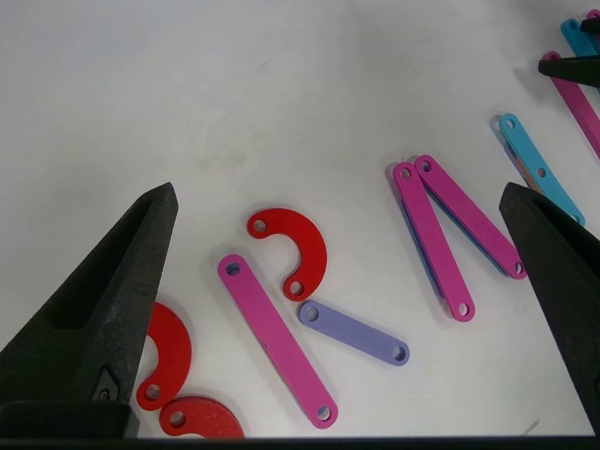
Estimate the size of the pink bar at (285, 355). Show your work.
True span ≈ 13.0 cm
Opposite edges: (224, 257), (330, 425)
Span in the image = √((330 - 224)² + (425 - 257)²) = 199 px
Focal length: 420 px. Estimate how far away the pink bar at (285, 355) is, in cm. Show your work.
Depth = focal length × true span / span in the image = 420 × 13.0 / 199 = 27.4 cm
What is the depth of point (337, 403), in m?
0.28
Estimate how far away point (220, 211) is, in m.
0.29
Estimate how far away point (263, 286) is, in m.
0.29
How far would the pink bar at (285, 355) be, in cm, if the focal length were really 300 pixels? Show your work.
Depth = focal length × true span / span in the image = 300 × 13.0 / 199 = 19.6 cm
